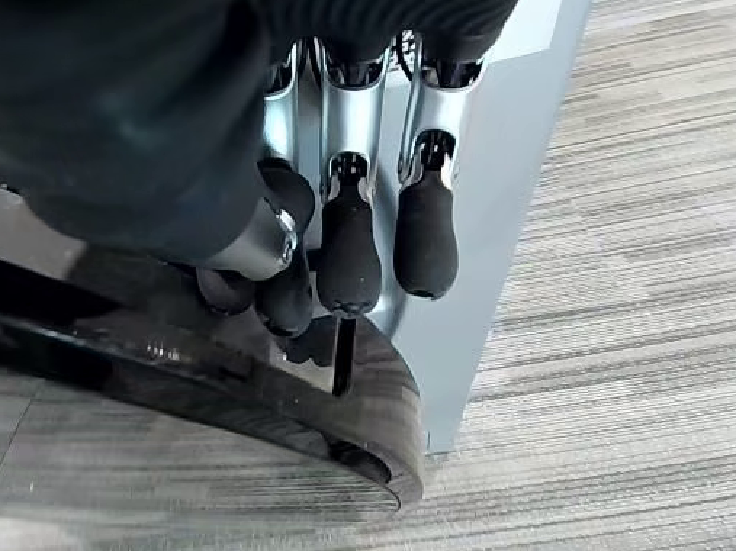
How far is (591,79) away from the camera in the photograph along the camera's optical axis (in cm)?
78.3

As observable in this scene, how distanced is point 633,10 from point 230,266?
1.019m

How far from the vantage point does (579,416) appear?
0.506 metres

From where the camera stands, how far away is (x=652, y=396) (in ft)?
1.688

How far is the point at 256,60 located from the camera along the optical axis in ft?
0.208

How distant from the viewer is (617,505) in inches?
18.26

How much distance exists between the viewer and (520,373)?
53.2 centimetres

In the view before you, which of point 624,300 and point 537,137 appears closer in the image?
point 537,137

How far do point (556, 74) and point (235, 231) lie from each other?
131 millimetres

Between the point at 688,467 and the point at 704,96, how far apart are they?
55.6 centimetres

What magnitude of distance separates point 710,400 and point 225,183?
58.8cm

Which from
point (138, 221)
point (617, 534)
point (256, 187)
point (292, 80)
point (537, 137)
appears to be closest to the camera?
point (138, 221)

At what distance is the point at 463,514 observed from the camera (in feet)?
1.518

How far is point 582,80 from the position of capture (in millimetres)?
783

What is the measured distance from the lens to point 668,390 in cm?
51.7

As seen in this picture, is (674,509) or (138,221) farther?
(674,509)

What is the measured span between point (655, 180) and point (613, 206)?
7.4 centimetres

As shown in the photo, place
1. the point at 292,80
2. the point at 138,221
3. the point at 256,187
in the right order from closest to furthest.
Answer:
the point at 138,221
the point at 256,187
the point at 292,80

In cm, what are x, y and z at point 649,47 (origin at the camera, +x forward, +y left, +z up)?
(81.4, -45.8, 37.7)

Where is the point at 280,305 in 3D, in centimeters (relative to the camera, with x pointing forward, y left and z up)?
(16.0, 3.1, -1.1)

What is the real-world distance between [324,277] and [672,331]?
54.0 cm

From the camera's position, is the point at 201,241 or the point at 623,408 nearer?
the point at 201,241

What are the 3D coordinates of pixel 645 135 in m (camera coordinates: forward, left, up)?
(0.709, -0.392, 0.201)
